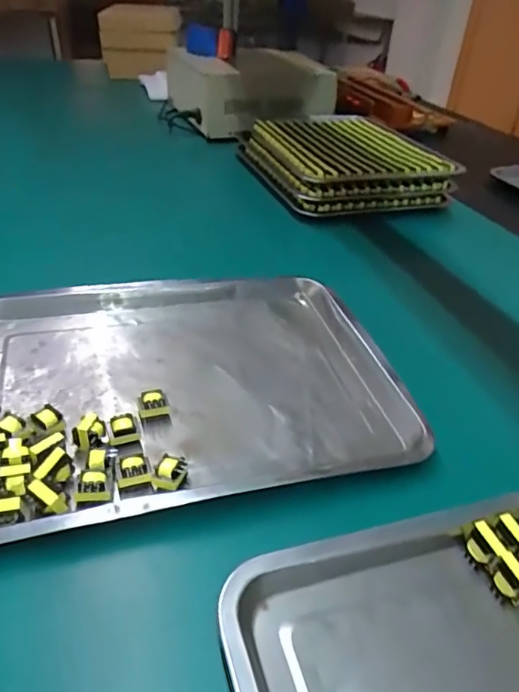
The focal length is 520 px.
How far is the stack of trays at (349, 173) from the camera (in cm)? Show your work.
Opposite edges: (253, 173), (455, 163)
Real span ≈ 37.9 cm
Span in pixels = √((455 − 253)² + (173 − 163)²) = 202 px
Depth = focal length × real span ÷ span in pixels = 520 × 37.9 ÷ 202 = 97.6 cm
